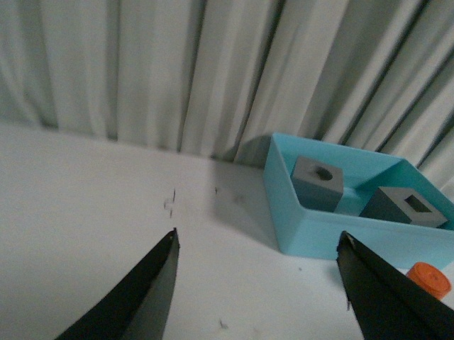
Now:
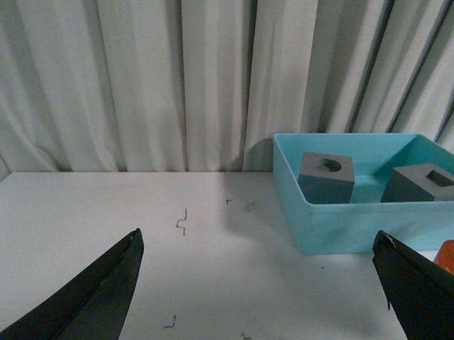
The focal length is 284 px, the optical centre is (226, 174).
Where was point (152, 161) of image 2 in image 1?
[145, 135]
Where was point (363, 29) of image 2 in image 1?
[379, 49]
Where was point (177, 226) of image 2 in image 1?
[164, 207]
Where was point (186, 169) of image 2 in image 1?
[179, 150]
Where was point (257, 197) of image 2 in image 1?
[245, 190]
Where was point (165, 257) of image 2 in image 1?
[150, 236]
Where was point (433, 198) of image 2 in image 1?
[410, 221]
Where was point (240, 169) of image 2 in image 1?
[232, 160]
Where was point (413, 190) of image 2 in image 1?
[392, 211]
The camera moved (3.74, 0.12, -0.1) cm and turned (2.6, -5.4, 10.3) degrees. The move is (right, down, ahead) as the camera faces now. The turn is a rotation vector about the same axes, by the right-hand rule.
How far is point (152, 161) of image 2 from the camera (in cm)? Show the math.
In image 1: (145, 135)
Lens distortion: small
Corrected for the turn = (145, 135) rotated by (-2.6, 5.4, -10.3) degrees = (169, 161)
Disparity in x = 169 - 152 = 17 px
Pixels from centre = 169 - 226 = -57 px
Depth = (focal length * move right - pixels from centre * move ahead) / disparity = (284 * 3.74 - (-57) * (-0.1)) / 17 = (1062.16 - 5.7) / 17 = 1056.46 / 17 = 62.1 cm
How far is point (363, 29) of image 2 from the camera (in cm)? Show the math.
In image 1: (379, 49)
Lens distortion: small
Corrected for the turn = (379, 49) rotated by (-2.6, 5.4, -10.3) degrees = (386, 30)
Disparity in x = 386 - 363 = 23 px
Pixels from centre = 386 - 226 = 160 px
Depth = (focal length * move right - pixels from centre * move ahead) / disparity = (284 * 3.74 - 160 * (-0.1)) / 23 = (1062.16 - (-16)) / 23 = 1078.16 / 23 = 46.9 cm
